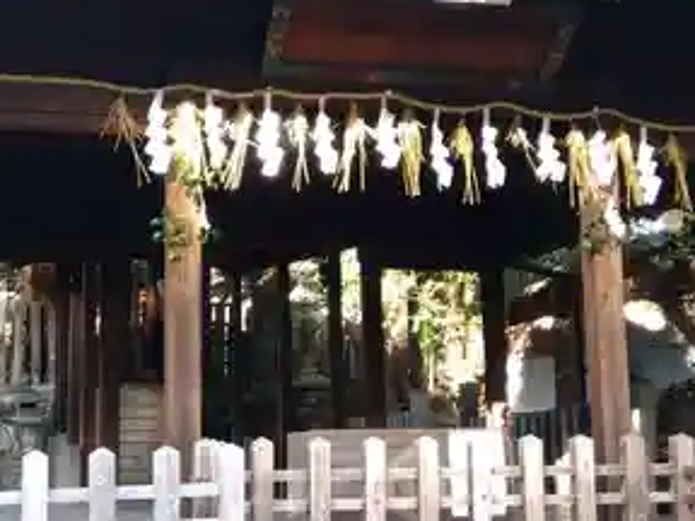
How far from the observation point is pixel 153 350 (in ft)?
40.4

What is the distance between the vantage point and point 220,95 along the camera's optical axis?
6147mm

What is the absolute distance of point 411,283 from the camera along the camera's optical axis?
20.1 metres

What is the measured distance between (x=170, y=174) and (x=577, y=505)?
8.14 feet

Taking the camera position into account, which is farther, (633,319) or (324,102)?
(633,319)

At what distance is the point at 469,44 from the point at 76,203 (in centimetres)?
484

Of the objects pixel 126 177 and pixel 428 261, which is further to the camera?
pixel 428 261

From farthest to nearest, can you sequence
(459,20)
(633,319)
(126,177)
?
(633,319)
(126,177)
(459,20)

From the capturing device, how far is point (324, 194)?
31.7 feet

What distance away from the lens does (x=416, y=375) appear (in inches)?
698

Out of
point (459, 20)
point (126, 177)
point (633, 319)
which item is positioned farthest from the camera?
point (633, 319)

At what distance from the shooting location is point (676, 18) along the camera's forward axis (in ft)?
20.6

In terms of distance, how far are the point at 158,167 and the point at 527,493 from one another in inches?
90.4

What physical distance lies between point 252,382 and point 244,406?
0.86ft

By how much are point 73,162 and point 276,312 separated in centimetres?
451

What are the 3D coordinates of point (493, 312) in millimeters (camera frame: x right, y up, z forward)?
(1403, -495, 11963)

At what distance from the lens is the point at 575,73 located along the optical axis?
21.7ft

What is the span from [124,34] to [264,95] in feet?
2.47

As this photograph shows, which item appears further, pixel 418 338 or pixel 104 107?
pixel 418 338

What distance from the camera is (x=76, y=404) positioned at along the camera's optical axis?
41.1ft

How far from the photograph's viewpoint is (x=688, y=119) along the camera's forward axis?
270 inches

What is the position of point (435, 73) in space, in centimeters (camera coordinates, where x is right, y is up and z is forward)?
(45, 95, 630)

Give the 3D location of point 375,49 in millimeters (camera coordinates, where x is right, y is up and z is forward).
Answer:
(135, 1032, 6033)
